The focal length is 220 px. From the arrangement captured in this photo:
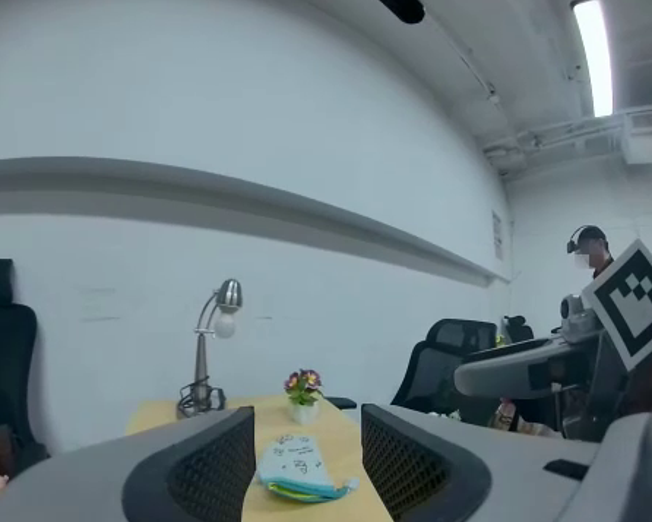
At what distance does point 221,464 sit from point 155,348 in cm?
85.8

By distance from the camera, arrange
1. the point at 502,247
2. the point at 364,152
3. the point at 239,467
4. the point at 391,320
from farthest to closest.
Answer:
the point at 502,247 > the point at 391,320 > the point at 364,152 > the point at 239,467

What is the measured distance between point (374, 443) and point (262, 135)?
99.7 centimetres

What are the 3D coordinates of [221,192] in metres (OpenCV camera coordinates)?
(-0.419, -0.290, 0.841)

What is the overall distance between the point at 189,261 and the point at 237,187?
1.110ft

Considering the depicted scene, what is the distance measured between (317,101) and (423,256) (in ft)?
3.99

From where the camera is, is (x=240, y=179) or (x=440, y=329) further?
(x=440, y=329)

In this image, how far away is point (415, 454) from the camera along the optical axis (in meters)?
0.06

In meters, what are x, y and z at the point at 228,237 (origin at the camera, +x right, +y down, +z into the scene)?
(-0.394, -0.103, 0.858)

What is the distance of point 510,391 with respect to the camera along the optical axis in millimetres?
125

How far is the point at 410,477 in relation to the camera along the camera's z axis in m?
0.06

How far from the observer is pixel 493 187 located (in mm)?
2514

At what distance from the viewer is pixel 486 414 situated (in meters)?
0.60

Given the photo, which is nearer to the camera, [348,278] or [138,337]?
[138,337]

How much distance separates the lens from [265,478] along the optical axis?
22.3 cm

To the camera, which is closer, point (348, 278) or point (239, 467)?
point (239, 467)

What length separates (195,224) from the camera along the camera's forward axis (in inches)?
31.09

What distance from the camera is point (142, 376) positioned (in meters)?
0.59

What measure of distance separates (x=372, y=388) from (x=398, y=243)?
94.1 centimetres

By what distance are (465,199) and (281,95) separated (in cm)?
175.4

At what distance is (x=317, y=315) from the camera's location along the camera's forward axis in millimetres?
1042

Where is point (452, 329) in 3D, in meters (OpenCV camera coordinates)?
(0.616, 0.314, 0.954)

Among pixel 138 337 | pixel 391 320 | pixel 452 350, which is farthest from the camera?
pixel 391 320
